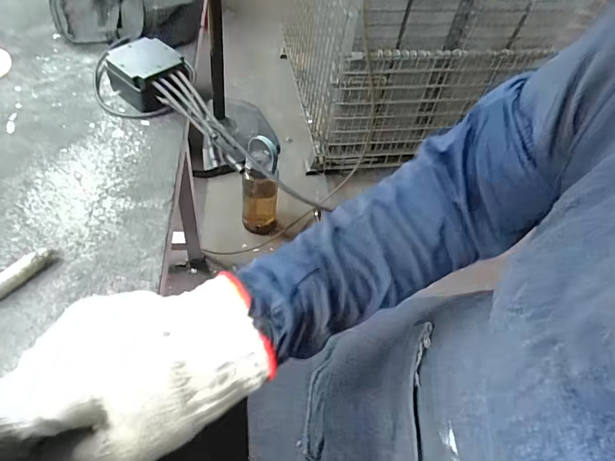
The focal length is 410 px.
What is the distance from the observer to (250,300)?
241mm

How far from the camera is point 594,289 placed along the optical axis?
0.481 ft

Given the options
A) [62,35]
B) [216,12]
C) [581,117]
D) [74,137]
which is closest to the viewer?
[581,117]

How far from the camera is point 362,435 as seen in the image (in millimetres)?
317

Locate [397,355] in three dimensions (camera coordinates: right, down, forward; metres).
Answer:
(0.071, 0.101, 0.341)

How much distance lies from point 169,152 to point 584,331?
0.413 metres

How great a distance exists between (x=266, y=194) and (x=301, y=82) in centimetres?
73.1

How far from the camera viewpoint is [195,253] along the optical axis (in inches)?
48.36

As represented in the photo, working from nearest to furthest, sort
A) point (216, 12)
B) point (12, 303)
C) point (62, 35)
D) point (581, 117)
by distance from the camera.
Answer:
point (581, 117), point (12, 303), point (62, 35), point (216, 12)

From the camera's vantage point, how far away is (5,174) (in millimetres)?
412

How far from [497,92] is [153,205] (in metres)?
0.311

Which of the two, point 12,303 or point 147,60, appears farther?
point 147,60

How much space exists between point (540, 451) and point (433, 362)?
126 millimetres

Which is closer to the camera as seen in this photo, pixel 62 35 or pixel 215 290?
pixel 215 290

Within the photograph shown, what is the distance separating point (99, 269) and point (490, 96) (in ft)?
1.097

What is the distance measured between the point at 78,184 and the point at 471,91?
4.176 ft

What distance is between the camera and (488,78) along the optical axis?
4.390ft

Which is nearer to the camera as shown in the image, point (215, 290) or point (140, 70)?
point (215, 290)

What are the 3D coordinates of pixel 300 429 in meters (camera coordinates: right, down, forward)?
(-0.007, 0.176, 0.369)

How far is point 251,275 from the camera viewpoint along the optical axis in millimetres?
261

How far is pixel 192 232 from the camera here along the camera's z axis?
1.135 meters

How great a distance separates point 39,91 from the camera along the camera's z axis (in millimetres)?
506

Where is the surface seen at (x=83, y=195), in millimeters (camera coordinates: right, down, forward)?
(-230, -36, 404)
